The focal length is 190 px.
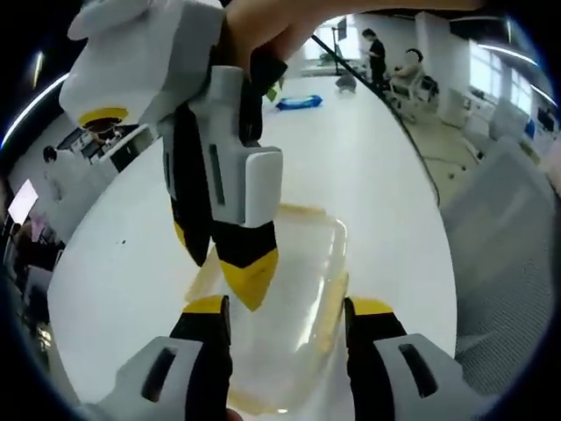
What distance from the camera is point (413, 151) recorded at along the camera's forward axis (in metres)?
0.338

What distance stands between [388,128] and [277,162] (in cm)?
50.6

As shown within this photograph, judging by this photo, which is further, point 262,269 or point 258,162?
point 262,269

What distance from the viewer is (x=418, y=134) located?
1.972m

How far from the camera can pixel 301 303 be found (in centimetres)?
17.8

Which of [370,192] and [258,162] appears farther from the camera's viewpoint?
[370,192]

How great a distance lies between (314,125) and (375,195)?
31.5cm

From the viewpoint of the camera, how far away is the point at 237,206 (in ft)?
0.235

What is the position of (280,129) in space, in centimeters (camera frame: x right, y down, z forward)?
(-1.6, -23.3, 50.2)

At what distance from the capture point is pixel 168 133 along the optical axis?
93 mm

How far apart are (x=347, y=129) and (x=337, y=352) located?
481 millimetres

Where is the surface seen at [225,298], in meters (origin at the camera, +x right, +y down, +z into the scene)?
(-0.037, 0.054, 0.101)

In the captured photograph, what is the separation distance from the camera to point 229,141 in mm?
62

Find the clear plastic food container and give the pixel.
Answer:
(303, 263)

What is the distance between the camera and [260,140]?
0.470m

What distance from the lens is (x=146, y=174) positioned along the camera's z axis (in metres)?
0.512

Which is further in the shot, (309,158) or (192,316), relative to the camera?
(309,158)

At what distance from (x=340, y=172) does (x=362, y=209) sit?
0.094 m
